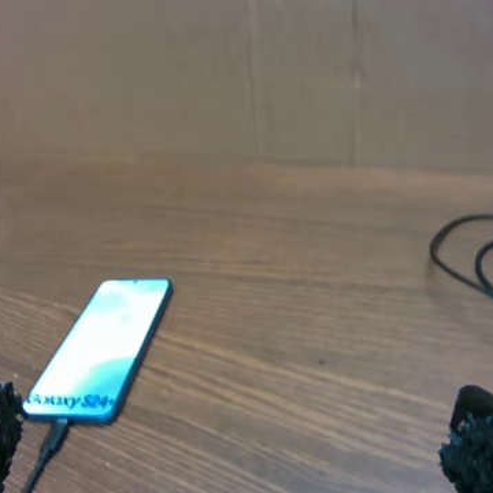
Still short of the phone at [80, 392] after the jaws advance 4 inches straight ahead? Yes
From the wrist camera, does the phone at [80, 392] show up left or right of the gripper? left
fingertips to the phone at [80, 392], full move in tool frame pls 4.6 inches left / 6.4 inches down / 7.0 inches forward
